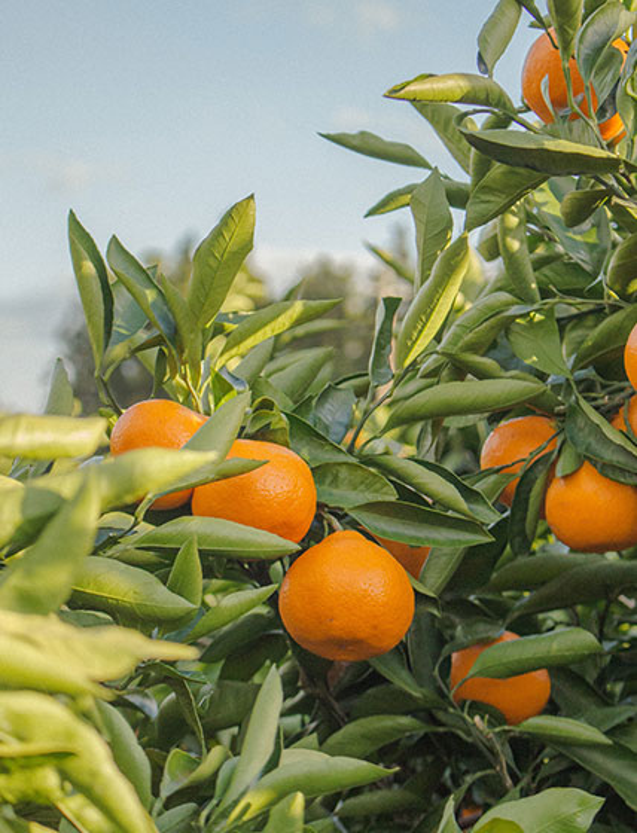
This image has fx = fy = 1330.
Measured side to side, is the orange with green leaf behind located at 347,598 larger than 10 cm? Yes or no?
=> no
What's the distance from my viewpoint to the dark green leaf located at 463,400? I need it in centimeters. Tell me briefly.
=> 72.8 cm, roughly.
From end to end, how long is the green leaf located at 215,539? I need it in centimeters. Tell me briefly.
=> Maybe 7.6 cm.
